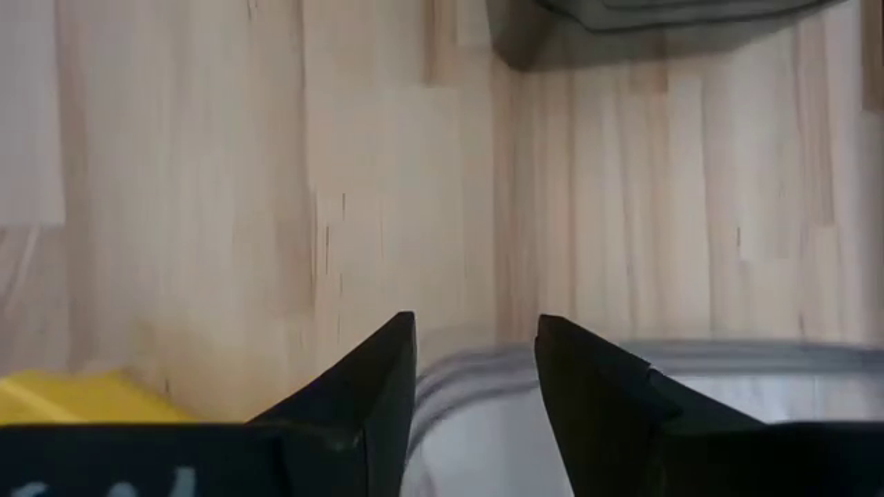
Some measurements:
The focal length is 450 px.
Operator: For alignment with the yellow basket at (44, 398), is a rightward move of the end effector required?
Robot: No
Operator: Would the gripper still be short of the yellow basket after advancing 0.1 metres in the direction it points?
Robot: No
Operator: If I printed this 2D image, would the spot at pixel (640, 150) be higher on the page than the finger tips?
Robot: Yes
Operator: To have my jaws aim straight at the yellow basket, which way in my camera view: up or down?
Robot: Down
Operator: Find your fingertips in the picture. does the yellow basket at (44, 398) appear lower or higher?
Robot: Lower
